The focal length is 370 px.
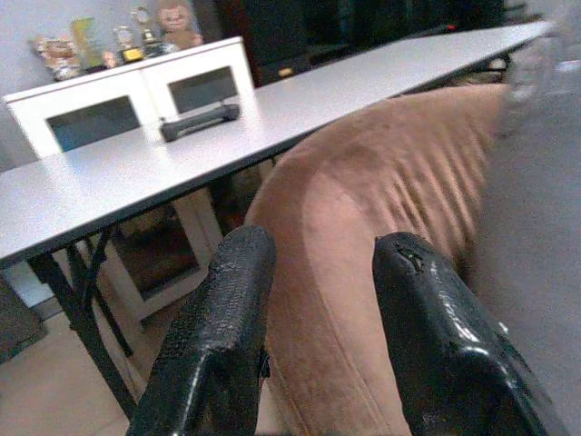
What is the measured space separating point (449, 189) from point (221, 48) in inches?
35.03

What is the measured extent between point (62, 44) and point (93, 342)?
1.05 m

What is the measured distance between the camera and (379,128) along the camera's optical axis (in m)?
0.63

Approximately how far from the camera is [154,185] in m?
0.59

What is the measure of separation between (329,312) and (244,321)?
0.36 meters

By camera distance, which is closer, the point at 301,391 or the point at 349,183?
the point at 301,391

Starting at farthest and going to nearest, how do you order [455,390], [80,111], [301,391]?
[80,111] → [301,391] → [455,390]

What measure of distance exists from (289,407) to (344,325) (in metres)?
0.10

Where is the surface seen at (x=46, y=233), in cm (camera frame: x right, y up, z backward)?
(-34.8, -2.0, -51.9)

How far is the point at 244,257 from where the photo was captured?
0.256 ft

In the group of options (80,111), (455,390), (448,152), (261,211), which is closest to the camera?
(455,390)

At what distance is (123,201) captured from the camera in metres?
0.56

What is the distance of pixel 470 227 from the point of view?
0.63 m

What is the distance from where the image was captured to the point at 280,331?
1.302 feet

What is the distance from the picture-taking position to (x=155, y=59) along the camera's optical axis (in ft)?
3.55

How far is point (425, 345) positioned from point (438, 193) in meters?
0.60

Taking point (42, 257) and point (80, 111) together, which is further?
point (80, 111)

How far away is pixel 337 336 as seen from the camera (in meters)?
0.39

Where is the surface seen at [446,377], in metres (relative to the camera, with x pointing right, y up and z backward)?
(0.025, -0.026, -0.060)

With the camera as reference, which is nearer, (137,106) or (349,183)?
(349,183)

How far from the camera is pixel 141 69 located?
1068 mm

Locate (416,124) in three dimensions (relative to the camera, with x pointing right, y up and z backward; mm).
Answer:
(214, 165, -647)

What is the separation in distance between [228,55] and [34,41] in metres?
0.63
